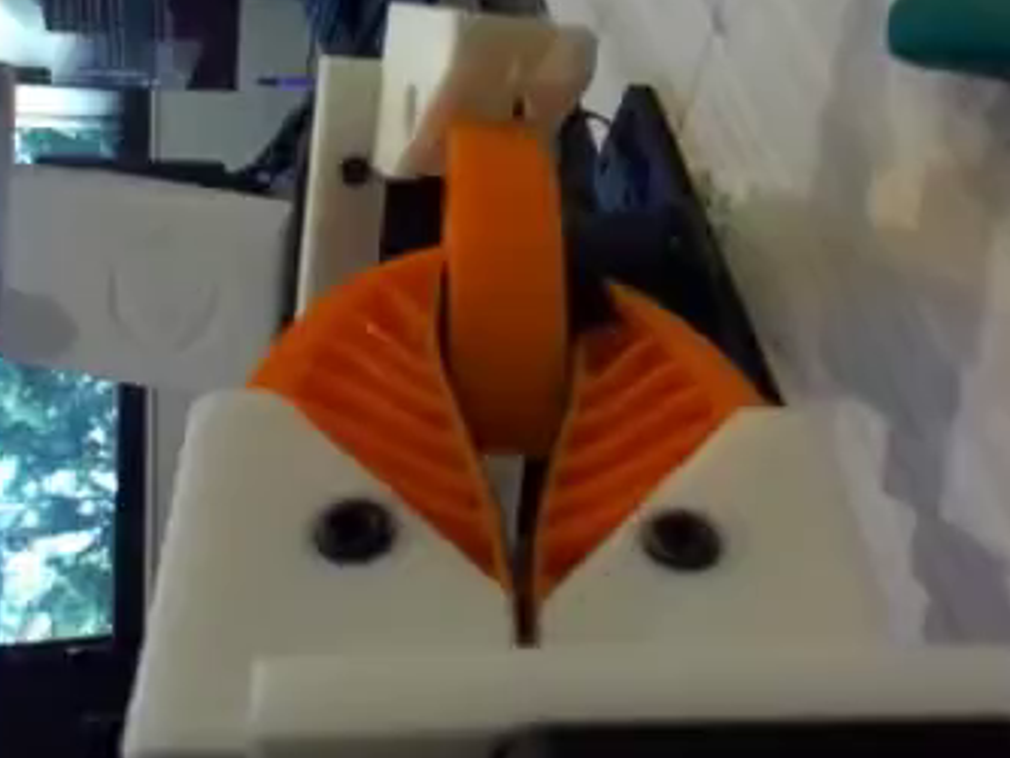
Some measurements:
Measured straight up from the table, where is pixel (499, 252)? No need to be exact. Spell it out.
one hundred eighty-six millimetres
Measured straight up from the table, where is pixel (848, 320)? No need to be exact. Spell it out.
zero millimetres
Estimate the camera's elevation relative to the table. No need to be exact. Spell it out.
two hundred thirty-three millimetres
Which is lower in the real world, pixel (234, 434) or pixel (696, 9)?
pixel (696, 9)
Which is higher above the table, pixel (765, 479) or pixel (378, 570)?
pixel (378, 570)
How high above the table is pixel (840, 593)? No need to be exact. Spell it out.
one hundred seventy-one millimetres
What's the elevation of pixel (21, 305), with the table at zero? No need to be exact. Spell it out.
two hundred sixty-four millimetres
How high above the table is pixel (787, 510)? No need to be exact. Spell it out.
one hundred seventy-one millimetres
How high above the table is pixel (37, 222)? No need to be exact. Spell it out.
two hundred sixty millimetres
